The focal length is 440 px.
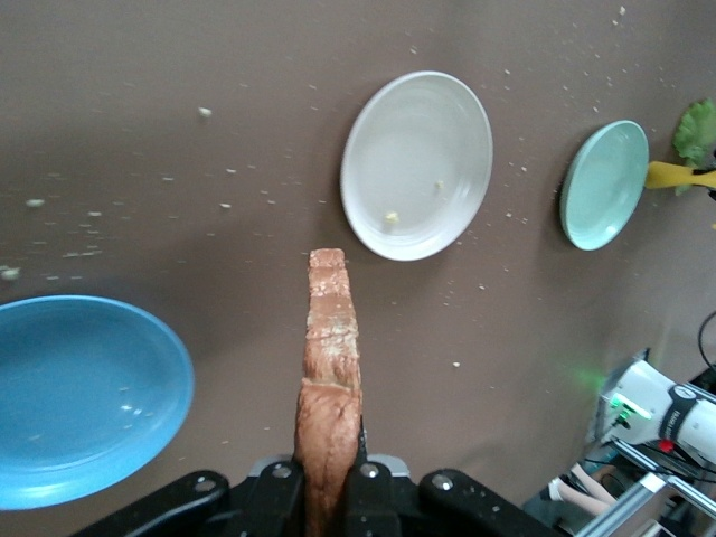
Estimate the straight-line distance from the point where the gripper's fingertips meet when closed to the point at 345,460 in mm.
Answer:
51

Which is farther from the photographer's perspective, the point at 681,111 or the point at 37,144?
the point at 681,111

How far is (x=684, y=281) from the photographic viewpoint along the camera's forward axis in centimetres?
101.9

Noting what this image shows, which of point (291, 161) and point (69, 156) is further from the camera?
point (291, 161)

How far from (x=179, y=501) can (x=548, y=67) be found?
599 millimetres

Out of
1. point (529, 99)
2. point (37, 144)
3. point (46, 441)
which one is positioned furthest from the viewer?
point (529, 99)

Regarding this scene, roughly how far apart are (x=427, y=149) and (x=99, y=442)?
17.18 inches

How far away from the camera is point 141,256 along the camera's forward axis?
0.365 meters

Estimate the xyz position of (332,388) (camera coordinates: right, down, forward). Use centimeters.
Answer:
(-0.9, 3.4, 12.7)

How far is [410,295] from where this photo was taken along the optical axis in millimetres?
551

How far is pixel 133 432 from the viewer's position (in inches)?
16.17

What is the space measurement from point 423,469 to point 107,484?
0.476m

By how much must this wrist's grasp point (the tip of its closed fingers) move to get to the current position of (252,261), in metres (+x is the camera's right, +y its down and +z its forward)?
(-0.096, -0.074, 0.256)

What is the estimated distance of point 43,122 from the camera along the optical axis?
0.300 meters

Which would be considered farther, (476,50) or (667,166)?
(667,166)

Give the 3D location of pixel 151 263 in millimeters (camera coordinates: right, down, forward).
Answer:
(-181, -8, 372)

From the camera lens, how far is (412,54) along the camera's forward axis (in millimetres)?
430

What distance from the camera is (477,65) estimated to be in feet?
1.567

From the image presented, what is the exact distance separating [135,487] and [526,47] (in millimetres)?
649

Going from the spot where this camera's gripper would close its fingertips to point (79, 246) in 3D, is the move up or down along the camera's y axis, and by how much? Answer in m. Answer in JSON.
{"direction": "up", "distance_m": 0.083}

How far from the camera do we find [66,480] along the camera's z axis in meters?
0.385

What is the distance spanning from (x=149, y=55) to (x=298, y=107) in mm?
124

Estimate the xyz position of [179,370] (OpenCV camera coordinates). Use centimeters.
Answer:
(-16.8, 9.0, 39.8)

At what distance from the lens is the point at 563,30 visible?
0.526 metres

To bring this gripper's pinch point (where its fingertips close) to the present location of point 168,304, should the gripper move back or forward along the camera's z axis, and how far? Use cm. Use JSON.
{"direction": "forward", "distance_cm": 22.8}

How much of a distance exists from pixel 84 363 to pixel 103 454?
100 millimetres

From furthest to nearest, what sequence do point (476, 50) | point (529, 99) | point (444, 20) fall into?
point (529, 99) → point (476, 50) → point (444, 20)
